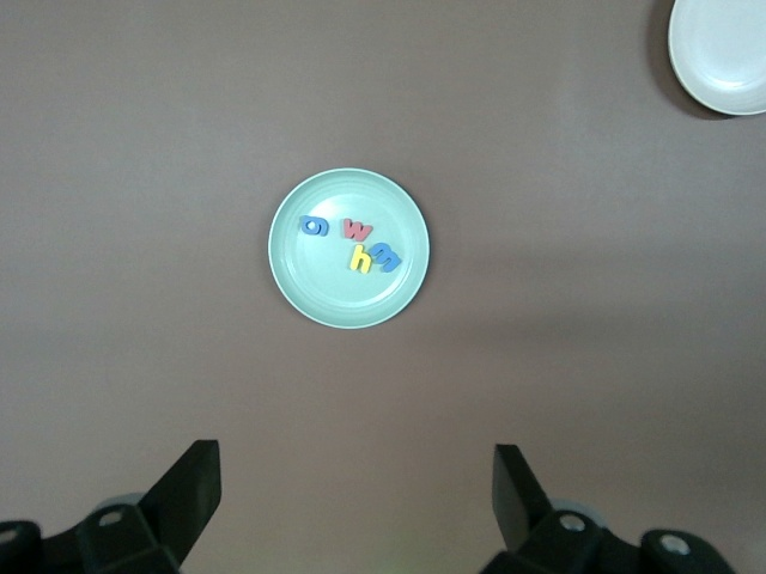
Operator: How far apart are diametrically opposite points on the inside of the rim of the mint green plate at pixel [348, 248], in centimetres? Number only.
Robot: 18.8
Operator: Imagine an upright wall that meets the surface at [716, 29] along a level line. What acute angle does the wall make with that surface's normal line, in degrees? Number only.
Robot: 1
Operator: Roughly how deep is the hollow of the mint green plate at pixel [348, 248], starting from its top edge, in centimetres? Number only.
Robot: 2.1
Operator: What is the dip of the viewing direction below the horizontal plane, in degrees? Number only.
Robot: 81
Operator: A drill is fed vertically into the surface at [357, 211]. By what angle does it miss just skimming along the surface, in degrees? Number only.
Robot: 90
